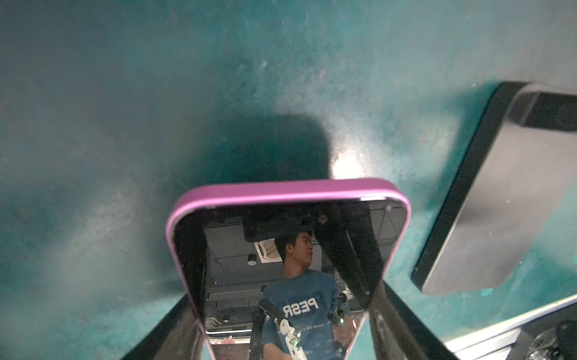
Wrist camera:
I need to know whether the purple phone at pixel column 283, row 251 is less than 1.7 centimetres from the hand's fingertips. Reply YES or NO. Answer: NO
